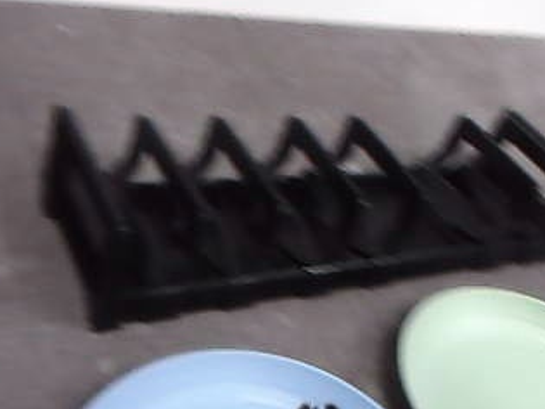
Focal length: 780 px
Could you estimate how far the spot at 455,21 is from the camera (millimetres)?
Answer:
1039mm
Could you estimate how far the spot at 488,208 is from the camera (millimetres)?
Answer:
645mm
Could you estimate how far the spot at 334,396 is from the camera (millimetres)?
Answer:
434mm
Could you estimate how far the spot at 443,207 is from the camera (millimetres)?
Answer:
641mm
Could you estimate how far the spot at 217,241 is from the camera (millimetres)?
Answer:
513mm
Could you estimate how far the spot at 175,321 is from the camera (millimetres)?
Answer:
476mm
